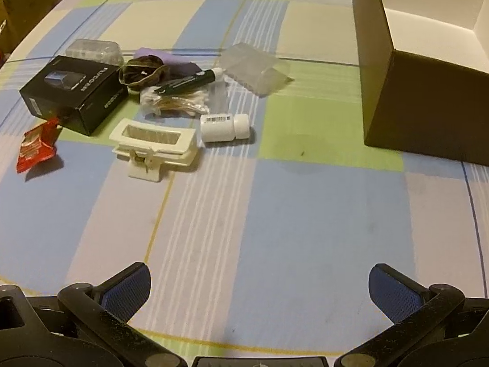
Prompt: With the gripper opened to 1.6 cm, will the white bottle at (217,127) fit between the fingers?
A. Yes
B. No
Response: B. No

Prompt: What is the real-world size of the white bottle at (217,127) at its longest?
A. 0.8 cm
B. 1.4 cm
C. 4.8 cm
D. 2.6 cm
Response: C. 4.8 cm

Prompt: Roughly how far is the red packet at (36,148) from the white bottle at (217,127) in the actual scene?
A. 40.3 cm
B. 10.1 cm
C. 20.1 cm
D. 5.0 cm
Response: C. 20.1 cm

